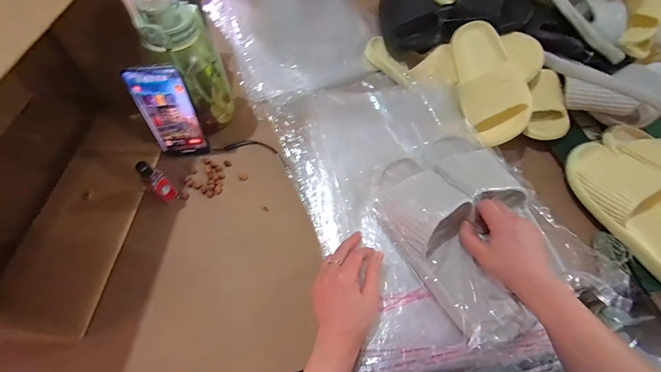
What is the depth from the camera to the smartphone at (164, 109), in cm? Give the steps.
Edge pixels: (145, 66), (190, 154)
Actual size parallel to the image plane ≈ 15.0 cm
Apparent size = √((190 - 145)² + (154 - 66)²) = 99 px
Focal length ≈ 300 px
Depth = focal length · actual size / apparent size = 300 · 15.0 / 99 = 45.5 cm
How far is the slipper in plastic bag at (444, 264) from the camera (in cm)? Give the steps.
Edge pixels: (388, 166), (514, 337)
Actual size parallel to the image plane ≈ 30.0 cm
Apparent size = √((514 - 388)² + (337 - 166)²) = 212 px
Depth = focal length · actual size / apparent size = 300 · 30.0 / 212 = 42.5 cm
